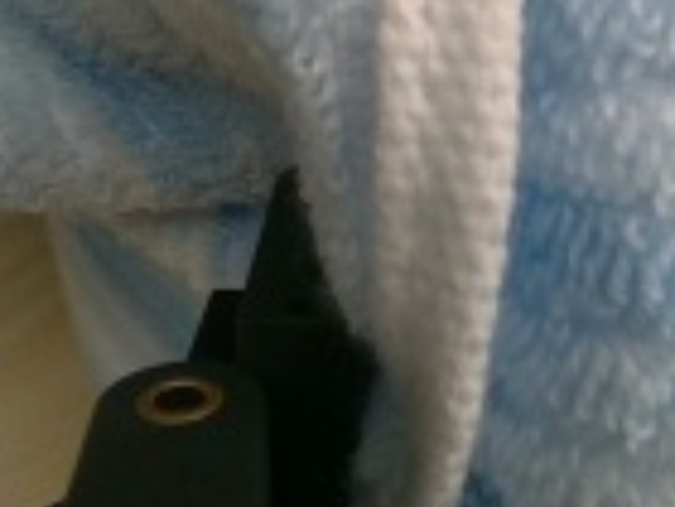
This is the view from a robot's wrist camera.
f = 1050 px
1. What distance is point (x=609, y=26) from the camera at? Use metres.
~0.064 m.
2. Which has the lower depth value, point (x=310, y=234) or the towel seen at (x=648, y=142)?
The towel seen at (x=648, y=142).
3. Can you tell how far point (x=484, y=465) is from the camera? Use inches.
~2.8 in.
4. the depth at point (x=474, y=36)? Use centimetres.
~6.4 cm.
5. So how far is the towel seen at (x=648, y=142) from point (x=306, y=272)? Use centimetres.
~3.0 cm.
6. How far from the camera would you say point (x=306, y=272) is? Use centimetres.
~8.2 cm.
